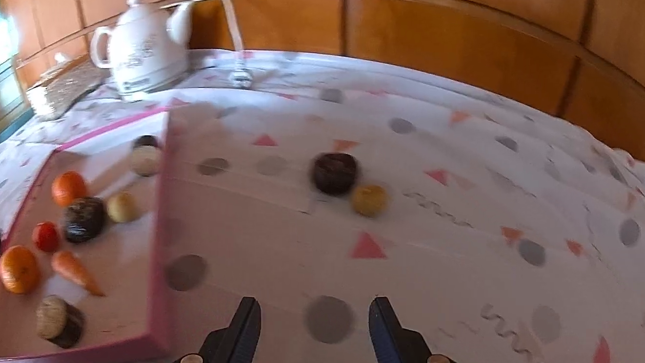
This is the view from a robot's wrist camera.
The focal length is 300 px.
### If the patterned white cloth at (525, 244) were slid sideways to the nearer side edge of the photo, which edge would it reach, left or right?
right

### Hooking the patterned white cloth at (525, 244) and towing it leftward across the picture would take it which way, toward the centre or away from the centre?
toward the centre

